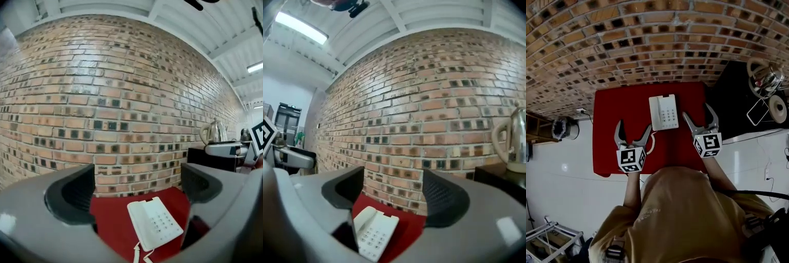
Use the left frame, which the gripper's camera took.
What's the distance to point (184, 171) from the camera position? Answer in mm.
85 mm.
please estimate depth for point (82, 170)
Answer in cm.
8.1 cm.
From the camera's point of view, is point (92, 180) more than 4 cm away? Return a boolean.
True
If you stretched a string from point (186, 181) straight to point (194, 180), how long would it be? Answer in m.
0.018 m.
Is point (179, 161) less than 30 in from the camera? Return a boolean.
True
